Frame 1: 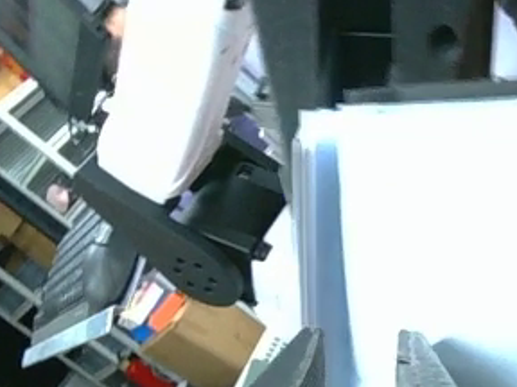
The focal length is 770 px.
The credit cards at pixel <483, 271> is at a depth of 13 cm.
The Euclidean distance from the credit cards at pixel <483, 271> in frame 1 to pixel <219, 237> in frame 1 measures 36 cm.
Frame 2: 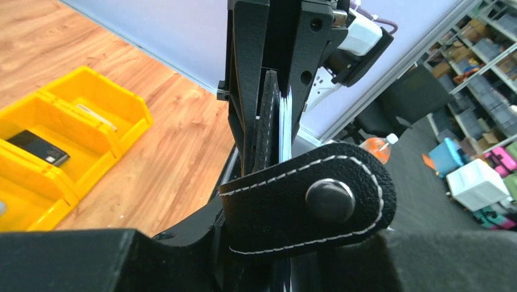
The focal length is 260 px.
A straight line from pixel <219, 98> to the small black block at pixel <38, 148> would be 44 cm long.
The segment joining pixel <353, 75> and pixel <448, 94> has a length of 217 cm.
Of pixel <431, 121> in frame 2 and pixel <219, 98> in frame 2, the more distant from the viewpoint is pixel <431, 121> in frame 2.
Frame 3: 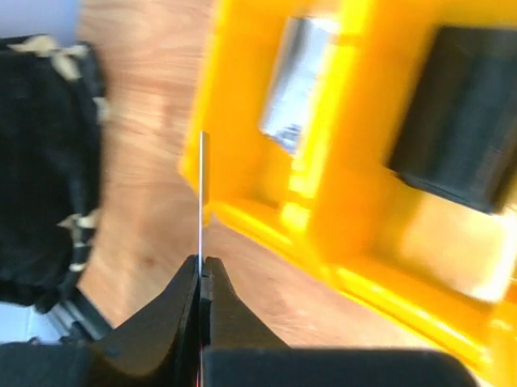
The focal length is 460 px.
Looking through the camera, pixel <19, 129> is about 54 cm away.
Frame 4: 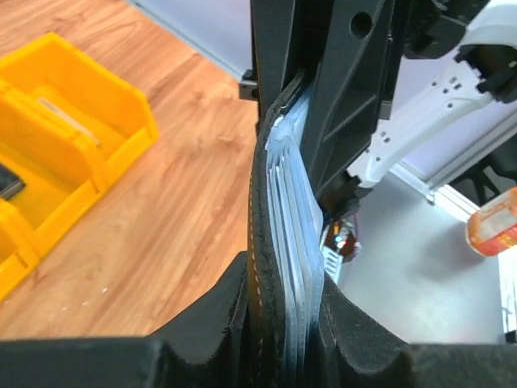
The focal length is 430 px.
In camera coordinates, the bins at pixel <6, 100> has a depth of 49 cm.
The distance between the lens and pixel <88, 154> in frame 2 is 53 cm.
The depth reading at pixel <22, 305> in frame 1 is 495 cm.
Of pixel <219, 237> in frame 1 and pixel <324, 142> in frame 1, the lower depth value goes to pixel <324, 142> in frame 1.
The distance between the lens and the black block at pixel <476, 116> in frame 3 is 25 cm.
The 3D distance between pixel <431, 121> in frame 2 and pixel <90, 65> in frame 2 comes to 537 cm.
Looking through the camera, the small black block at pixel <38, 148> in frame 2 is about 47 cm away.
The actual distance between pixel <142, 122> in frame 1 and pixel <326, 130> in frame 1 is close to 30 cm.
